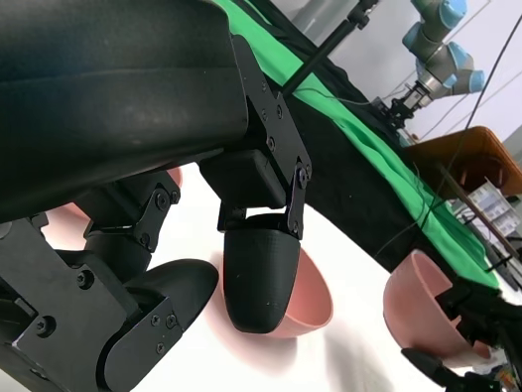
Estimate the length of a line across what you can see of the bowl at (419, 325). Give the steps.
Real size ≈ 10.1 cm
Edge pixels: (397, 267), (455, 367)
Size in pixels = sqrt((455 - 397)^2 + (367 - 267)^2) = 116 px
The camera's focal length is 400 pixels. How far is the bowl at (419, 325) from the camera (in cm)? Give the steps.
Distance = focal length * real size / size in pixels = 400 * 10.1 / 116 = 34.8 cm
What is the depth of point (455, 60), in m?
1.186
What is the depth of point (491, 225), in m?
1.003
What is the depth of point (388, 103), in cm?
134.4
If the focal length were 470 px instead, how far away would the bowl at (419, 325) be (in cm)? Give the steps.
Distance = focal length * real size / size in pixels = 470 * 10.1 / 116 = 40.9 cm
